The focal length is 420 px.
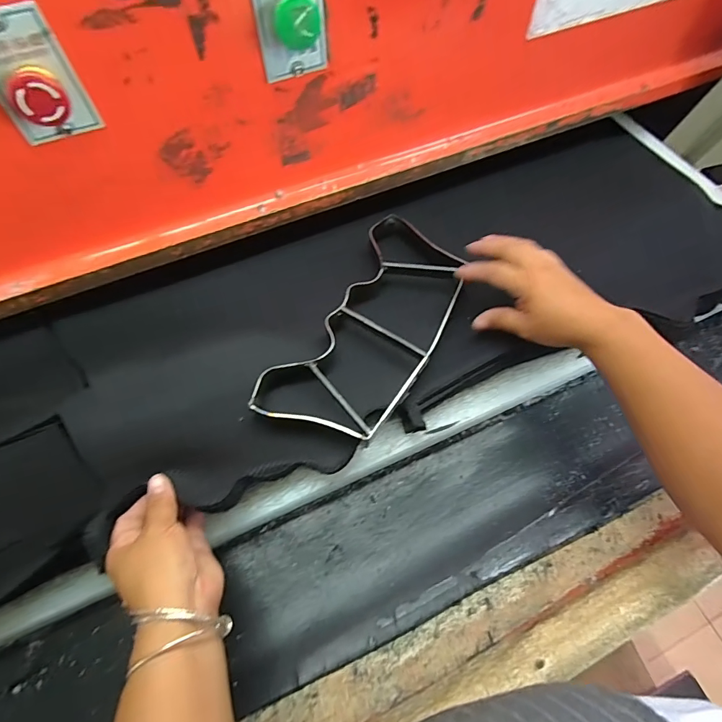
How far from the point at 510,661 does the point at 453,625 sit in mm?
55

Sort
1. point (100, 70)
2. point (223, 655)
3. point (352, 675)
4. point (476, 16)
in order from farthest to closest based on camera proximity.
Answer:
point (476, 16) → point (352, 675) → point (100, 70) → point (223, 655)

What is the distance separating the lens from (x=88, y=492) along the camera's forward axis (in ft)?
1.262

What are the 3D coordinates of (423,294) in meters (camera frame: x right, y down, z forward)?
(0.076, -0.081, 0.511)

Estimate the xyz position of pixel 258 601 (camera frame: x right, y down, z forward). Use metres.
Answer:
(-0.100, 0.234, 0.412)

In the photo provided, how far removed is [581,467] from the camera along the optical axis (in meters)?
0.466

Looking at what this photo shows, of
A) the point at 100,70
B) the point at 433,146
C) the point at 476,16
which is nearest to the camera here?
the point at 100,70

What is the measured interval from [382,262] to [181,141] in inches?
9.39

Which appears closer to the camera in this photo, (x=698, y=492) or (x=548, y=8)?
(x=698, y=492)

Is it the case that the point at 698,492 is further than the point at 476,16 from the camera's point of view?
No

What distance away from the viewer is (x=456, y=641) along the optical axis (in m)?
0.384

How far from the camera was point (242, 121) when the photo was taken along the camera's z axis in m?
0.416

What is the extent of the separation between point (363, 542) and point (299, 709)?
0.145 metres

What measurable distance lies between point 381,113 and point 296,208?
14.2 centimetres

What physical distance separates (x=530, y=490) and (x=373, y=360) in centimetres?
22.1

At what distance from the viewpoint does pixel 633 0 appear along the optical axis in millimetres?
489

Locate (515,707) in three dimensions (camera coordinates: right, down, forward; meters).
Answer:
(0.082, 0.184, 0.224)

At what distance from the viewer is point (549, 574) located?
0.410 meters

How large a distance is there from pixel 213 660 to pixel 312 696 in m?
0.126

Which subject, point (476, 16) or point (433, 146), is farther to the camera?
point (433, 146)

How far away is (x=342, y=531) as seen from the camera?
44.2cm

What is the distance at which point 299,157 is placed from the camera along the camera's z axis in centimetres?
46.9

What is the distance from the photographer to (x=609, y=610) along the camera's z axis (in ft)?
1.198
